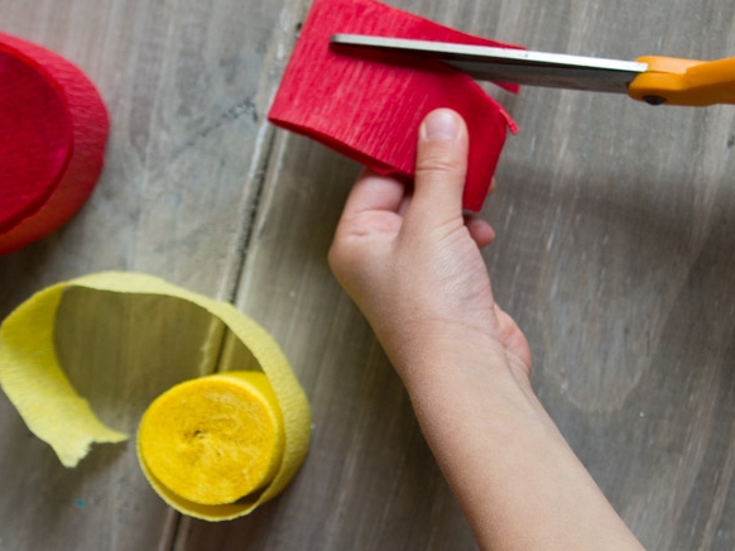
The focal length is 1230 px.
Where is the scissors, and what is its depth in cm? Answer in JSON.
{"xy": [731, 73], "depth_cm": 33.0}
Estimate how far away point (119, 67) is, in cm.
40.6
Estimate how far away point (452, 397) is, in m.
0.35
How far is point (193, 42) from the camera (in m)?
0.40
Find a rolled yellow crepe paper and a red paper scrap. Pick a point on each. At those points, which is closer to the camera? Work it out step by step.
Rolled yellow crepe paper: pixel (80, 420), depth ≈ 40.6 cm
Red paper scrap: pixel (385, 92), depth ≈ 36.4 cm
Compare the depths: 36.4 < 40.6
Closer to the camera: red paper scrap
